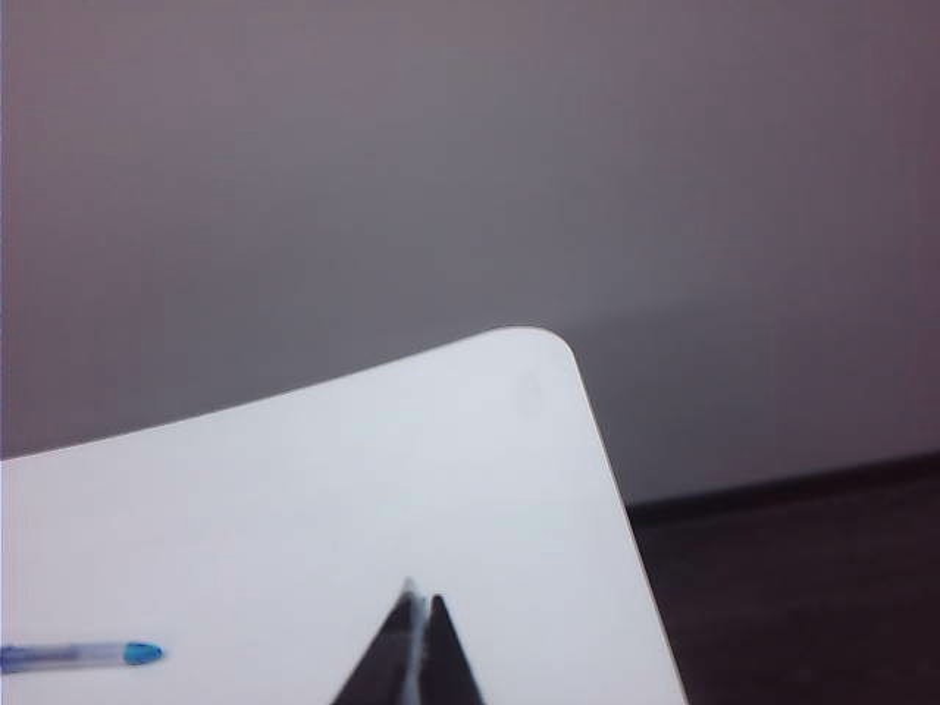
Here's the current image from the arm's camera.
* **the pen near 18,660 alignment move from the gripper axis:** left: 24.2 centimetres, down: 24.8 centimetres
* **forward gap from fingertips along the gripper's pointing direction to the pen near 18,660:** 15.1 centimetres
